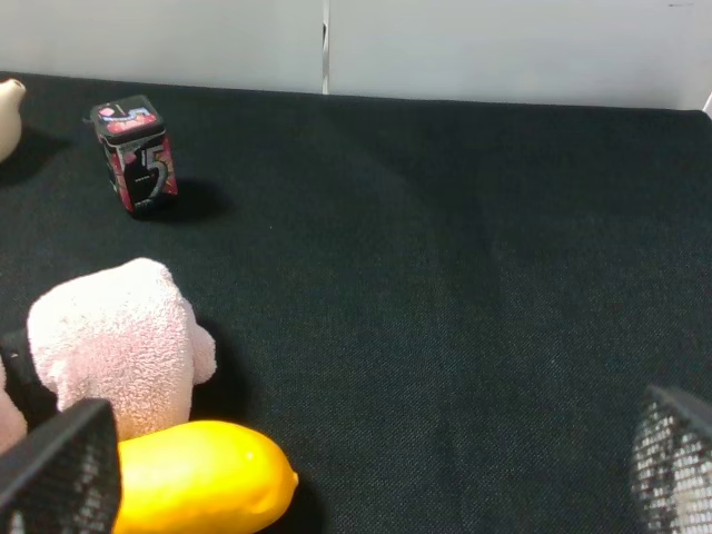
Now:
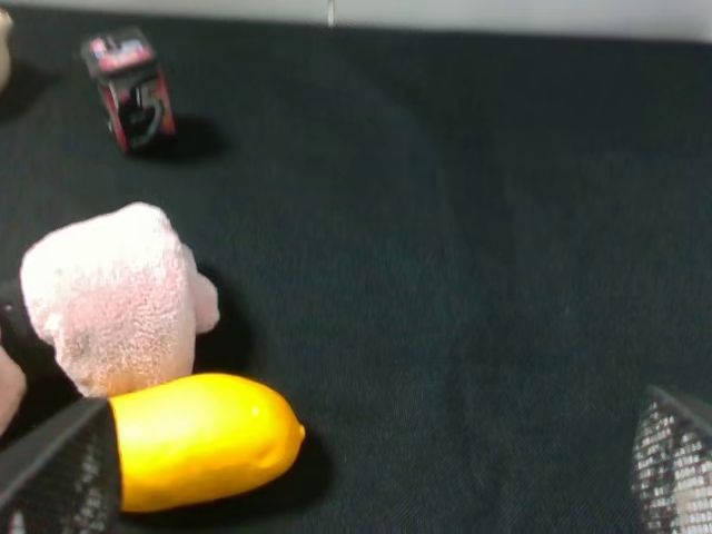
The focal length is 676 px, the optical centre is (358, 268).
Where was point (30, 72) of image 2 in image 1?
[40, 137]
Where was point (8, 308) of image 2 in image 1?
[13, 356]
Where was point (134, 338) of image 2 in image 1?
[133, 385]
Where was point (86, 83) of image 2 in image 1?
[93, 147]
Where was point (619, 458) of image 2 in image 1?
[606, 506]
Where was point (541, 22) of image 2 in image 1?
[523, 95]
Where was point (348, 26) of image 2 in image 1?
[341, 96]
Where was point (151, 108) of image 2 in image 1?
[156, 170]
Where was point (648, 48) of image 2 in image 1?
[623, 118]
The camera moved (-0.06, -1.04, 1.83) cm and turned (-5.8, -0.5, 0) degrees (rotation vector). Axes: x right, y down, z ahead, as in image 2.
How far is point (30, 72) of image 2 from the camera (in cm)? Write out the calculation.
Same point in image 1: (40, 137)
Lens distortion: small
Corrected for the turn = (40, 137) rotated by (5.8, 0.5, 0) degrees = (39, 65)
Disparity in x = 39 - 30 = 9 px, too small to triangulate
Estimated depth ≈ 55.4 cm
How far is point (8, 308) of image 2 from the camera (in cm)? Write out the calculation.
Same point in image 1: (13, 356)
Lens distortion: small
Corrected for the turn = (13, 356) rotated by (5.8, 0.5, 0) degrees = (23, 287)
Disparity in y = 287 - 308 = -21 px
Pixels from centre = 287 - 268 = 19 px
Depth = (focal length * move down - pixels from centre * move ahead) / disparity = (676 * (-1.04) - 19 * 1.83) / (-21) = (-703.04 - 34.77) / (-21) = -737.81 / (-21) = 35.1 cm
